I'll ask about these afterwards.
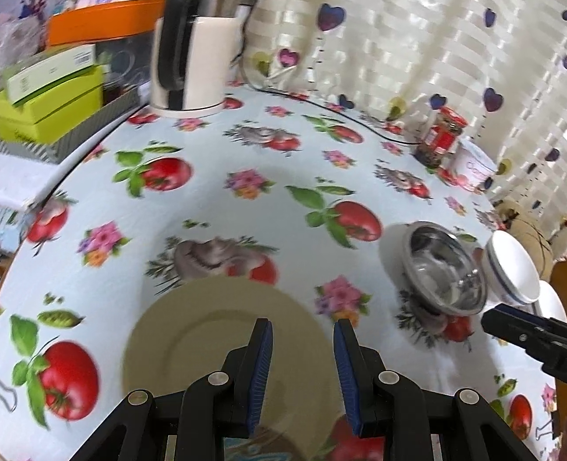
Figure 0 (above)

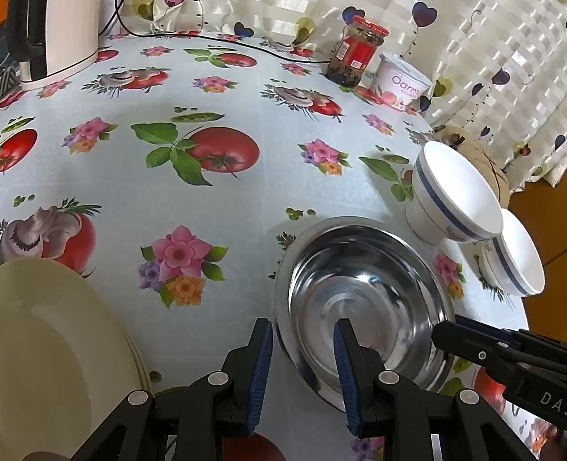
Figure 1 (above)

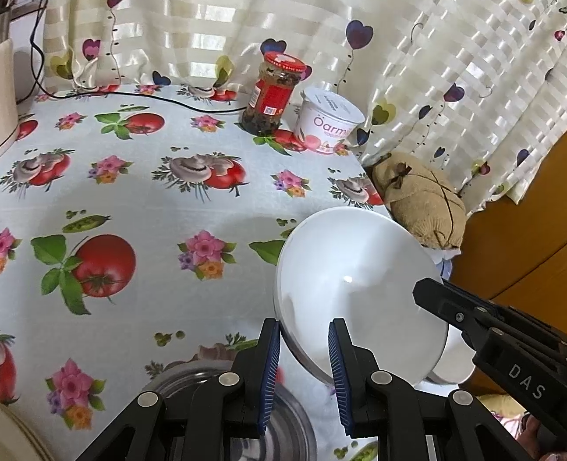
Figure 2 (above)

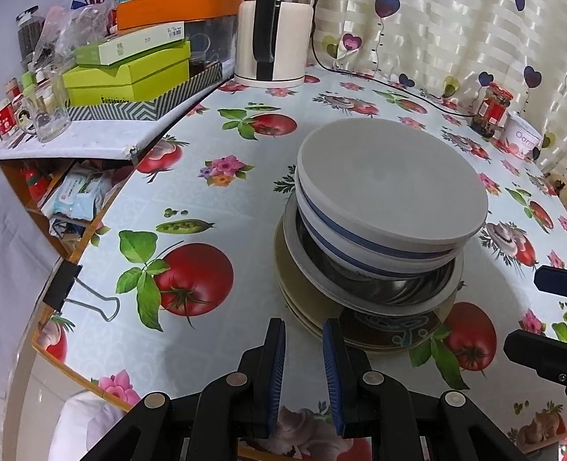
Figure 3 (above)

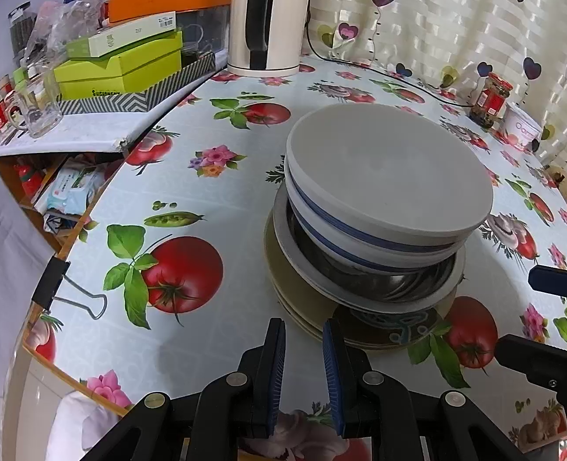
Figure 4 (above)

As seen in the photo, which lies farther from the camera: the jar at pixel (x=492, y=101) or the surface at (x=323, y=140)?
the jar at pixel (x=492, y=101)
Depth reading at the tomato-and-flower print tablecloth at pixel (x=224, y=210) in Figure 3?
approximately 25 centimetres
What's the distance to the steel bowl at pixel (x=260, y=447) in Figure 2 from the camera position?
approximately 16 centimetres
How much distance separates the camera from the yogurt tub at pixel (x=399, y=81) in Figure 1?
approximately 40 centimetres
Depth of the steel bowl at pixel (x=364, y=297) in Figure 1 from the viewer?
approximately 18 centimetres
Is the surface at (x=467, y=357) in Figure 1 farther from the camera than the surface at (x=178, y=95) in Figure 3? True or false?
false
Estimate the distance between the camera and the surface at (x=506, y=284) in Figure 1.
approximately 21 centimetres
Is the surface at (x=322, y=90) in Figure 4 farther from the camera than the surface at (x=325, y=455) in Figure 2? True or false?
true
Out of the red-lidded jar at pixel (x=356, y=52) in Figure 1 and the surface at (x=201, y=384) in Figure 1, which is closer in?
the surface at (x=201, y=384) in Figure 1
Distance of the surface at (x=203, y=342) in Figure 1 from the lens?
approximately 14 centimetres
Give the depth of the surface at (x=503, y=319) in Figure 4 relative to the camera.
approximately 18 centimetres
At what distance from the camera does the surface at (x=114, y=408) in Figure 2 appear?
approximately 14 centimetres
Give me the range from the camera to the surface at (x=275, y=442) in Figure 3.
approximately 13 centimetres
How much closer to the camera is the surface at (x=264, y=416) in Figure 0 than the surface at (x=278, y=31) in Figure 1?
30 centimetres
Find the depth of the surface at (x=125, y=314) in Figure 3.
approximately 18 centimetres
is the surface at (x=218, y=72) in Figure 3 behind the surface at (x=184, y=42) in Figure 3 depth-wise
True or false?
true
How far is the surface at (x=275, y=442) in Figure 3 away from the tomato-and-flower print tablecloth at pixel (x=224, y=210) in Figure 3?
approximately 20 centimetres
